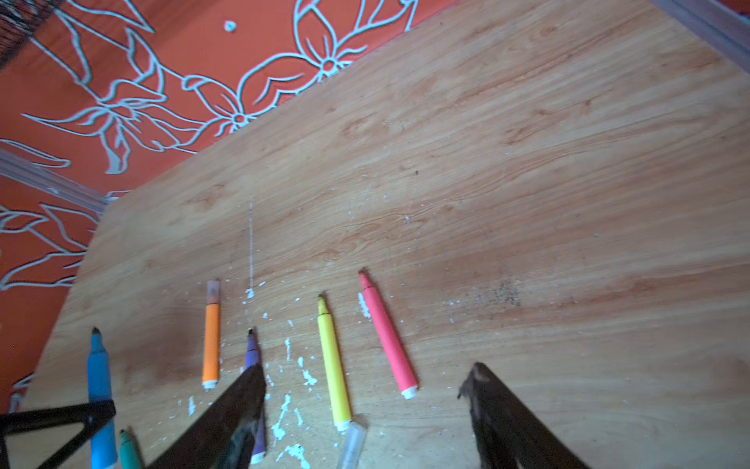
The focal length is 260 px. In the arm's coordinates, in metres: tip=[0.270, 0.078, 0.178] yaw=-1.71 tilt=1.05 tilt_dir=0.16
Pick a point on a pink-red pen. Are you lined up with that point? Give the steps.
Pink-red pen: pixel (389, 339)
Where the gripper would land, going straight down: (449, 380)
Gap right in the picture ≈ -0.048 m
Gap up in the picture ≈ 0.032 m
Picture right, in the arm's axes = (cos(yaw), sin(yaw)) = (cos(-1.71), sin(-1.71)) = (-0.139, -0.990)
Picture up, in the arm's axes = (-sin(yaw), cos(yaw)) = (0.990, -0.139)
Move = gap right × picture right + gap up × picture up = -0.048 × (-0.139, -0.990) + 0.032 × (0.990, -0.139) = (0.038, 0.043) m
Goal = tip + move = (0.270, 0.078) + (0.038, 0.043) = (0.308, 0.121) m
Distance to move = √(0.038² + 0.043²) = 0.057 m
Lined up (within 0.02 m)? 0.057 ≥ 0.02, so no
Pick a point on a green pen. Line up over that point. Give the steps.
Green pen: pixel (129, 453)
Where the gripper would land, going straight down: (449, 380)
Gap right in the picture ≈ -0.397 m
Gap up in the picture ≈ -0.073 m
Picture right, in the arm's axes = (cos(yaw), sin(yaw)) = (cos(-1.71), sin(-1.71)) = (-0.139, -0.990)
Picture up, in the arm's axes = (-sin(yaw), cos(yaw)) = (0.990, -0.139)
Move = gap right × picture right + gap up × picture up = -0.397 × (-0.139, -0.990) + (-0.073) × (0.990, -0.139) = (-0.017, 0.403) m
Goal = tip + move = (0.270, 0.078) + (-0.017, 0.403) = (0.253, 0.481) m
Distance to move = √((-0.017)² + 0.403²) = 0.403 m
Lined up already (within 0.02 m)? 0.403 ≥ 0.02, so no
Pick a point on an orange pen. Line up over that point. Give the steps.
Orange pen: pixel (212, 287)
Where the gripper would land, going straight down: (449, 380)
Gap right in the picture ≈ -0.318 m
Gap up in the picture ≈ 0.114 m
Picture right, in the arm's axes = (cos(yaw), sin(yaw)) = (cos(-1.71), sin(-1.71)) = (-0.139, -0.990)
Picture up, in the arm's axes = (-sin(yaw), cos(yaw)) = (0.990, -0.139)
Move = gap right × picture right + gap up × picture up = -0.318 × (-0.139, -0.990) + 0.114 × (0.990, -0.139) = (0.157, 0.299) m
Goal = tip + move = (0.270, 0.078) + (0.157, 0.299) = (0.427, 0.377) m
Distance to move = √(0.157² + 0.299²) = 0.338 m
Lined up already (within 0.02 m)? 0.338 ≥ 0.02, so no
